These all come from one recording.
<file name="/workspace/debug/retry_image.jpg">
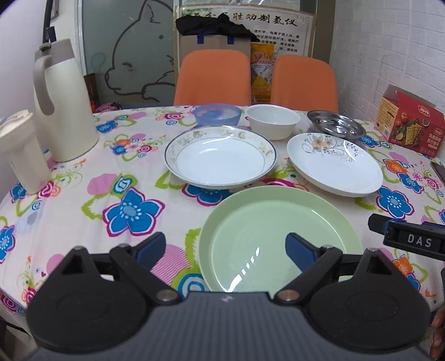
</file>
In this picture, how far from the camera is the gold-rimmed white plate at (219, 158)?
0.345 meters.
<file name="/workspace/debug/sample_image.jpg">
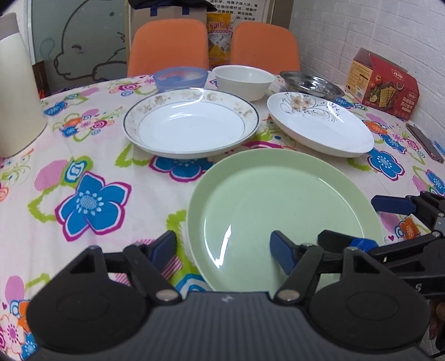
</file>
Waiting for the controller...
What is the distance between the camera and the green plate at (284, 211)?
0.188 meters.
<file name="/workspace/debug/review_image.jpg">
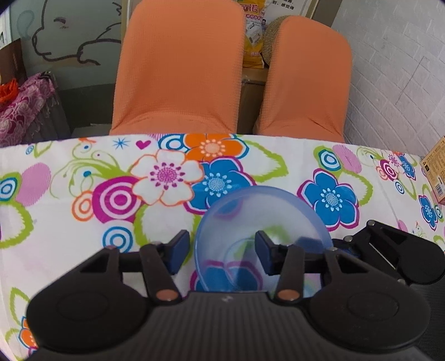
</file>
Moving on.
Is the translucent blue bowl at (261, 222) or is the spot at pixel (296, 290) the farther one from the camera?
The translucent blue bowl at (261, 222).
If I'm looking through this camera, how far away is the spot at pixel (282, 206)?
0.154 meters.
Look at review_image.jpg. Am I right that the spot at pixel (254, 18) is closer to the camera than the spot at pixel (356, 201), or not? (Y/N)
N.
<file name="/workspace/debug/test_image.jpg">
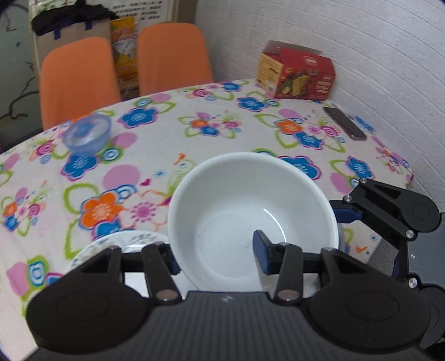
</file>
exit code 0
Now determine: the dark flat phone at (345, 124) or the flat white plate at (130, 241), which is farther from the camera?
The dark flat phone.
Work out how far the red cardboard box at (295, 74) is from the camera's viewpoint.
0.507 meters.
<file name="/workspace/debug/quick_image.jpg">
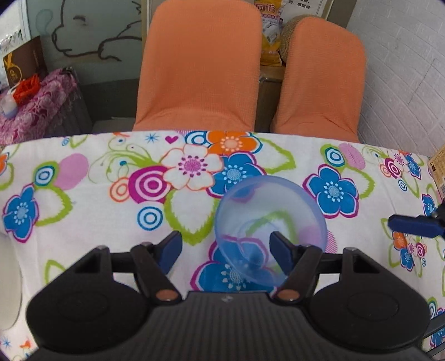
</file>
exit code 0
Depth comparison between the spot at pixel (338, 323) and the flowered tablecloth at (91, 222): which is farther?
The flowered tablecloth at (91, 222).
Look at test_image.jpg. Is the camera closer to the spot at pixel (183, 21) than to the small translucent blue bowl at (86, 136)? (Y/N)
N.
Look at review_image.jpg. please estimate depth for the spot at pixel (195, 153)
0.219 meters.
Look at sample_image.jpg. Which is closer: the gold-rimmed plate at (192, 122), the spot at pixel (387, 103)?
The gold-rimmed plate at (192, 122).
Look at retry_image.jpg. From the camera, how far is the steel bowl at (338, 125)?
0.437 meters.
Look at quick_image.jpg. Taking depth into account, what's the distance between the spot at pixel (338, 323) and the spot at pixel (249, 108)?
0.640 meters.
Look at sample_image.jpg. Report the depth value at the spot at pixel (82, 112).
0.300 meters.
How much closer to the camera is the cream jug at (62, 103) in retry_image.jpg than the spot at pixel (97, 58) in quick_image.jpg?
0.590 meters.
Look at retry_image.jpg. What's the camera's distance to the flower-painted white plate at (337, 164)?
0.351 meters.
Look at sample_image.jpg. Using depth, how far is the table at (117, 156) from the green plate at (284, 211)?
0.199 meters.
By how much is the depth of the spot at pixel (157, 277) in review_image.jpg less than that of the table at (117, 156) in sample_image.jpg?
0.154 meters.
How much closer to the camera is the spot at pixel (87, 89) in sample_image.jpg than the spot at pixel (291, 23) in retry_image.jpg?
0.635 meters.
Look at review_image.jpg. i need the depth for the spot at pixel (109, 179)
0.177 meters.
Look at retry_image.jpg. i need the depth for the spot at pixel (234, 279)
0.187 meters.
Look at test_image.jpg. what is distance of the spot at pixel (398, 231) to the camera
0.106 meters.
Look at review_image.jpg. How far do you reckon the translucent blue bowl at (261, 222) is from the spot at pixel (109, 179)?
0.147 meters.
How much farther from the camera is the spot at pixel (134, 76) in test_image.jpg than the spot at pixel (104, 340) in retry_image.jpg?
0.993 meters.
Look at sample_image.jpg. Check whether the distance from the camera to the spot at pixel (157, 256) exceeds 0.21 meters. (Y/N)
N.
